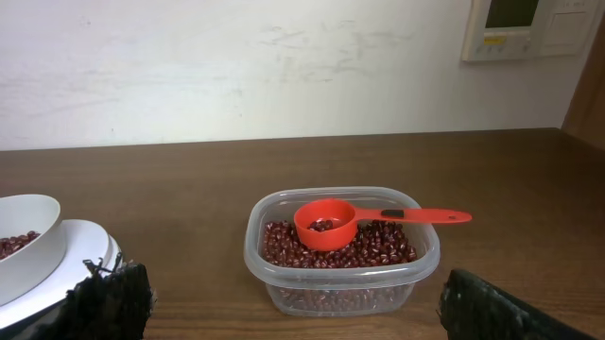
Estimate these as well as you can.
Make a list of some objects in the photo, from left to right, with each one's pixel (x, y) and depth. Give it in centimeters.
white bowl: [22, 271]; 24.4 cm
white kitchen scale: [86, 240]; 31.2 cm
clear plastic container: [304, 292]; 24.7 cm
red measuring scoop: [344, 216]; 30.0 cm
white wall control panel: [496, 29]; 53.6 cm

